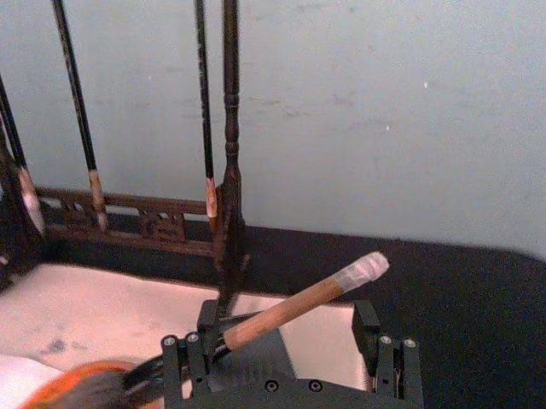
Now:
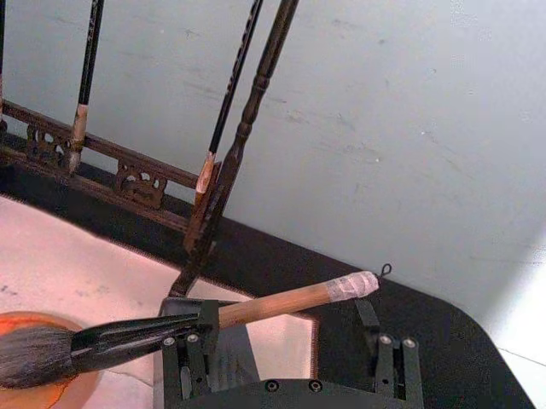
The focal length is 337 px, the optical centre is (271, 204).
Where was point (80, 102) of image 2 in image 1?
[90, 169]
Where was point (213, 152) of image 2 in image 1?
[211, 177]
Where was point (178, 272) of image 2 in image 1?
[218, 293]
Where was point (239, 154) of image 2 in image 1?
[235, 171]
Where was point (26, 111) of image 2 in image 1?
[54, 190]
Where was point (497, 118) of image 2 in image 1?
[503, 41]
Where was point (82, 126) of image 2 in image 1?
[98, 189]
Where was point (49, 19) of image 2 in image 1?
[57, 101]
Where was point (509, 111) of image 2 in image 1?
[515, 29]
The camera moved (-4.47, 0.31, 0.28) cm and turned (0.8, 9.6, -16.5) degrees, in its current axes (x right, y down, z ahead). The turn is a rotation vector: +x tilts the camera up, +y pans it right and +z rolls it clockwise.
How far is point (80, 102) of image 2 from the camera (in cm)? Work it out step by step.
Match in image 1: (90, 169)
Lens distortion: small
Corrected for the turn = (90, 169) rotated by (-0.8, -9.6, 16.5) degrees = (30, 106)
Shift in x = 30 - 80 = -50 px
Pixels from centre = 30 - 271 = -241 px
Depth = (focal length * move right - pixels from centre * move ahead) / shift = (337 * (-4.47) - (-241) * 0.28) / (-50) = (-1506.39 - (-67.48)) / (-50) = -1438.91 / (-50) = 28.8 cm
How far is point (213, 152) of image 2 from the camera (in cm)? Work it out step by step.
Match in image 1: (211, 177)
Lens distortion: small
Corrected for the turn = (211, 177) rotated by (-0.8, -9.6, 16.5) degrees = (161, 156)
Shift in x = 161 - 213 = -52 px
Pixels from centre = 161 - 271 = -110 px
Depth = (focal length * move right - pixels from centre * move ahead) / shift = (337 * (-4.47) - (-110) * 0.28) / (-52) = (-1506.39 - (-30.8)) / (-52) = -1475.59 / (-52) = 28.4 cm
